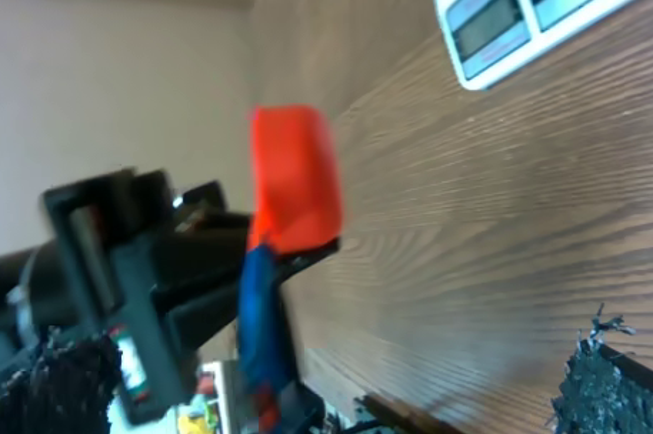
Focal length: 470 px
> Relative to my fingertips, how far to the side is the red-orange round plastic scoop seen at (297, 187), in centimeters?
Left by 1.8 cm
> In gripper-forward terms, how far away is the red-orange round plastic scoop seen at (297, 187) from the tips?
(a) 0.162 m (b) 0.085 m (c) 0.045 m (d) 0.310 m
b
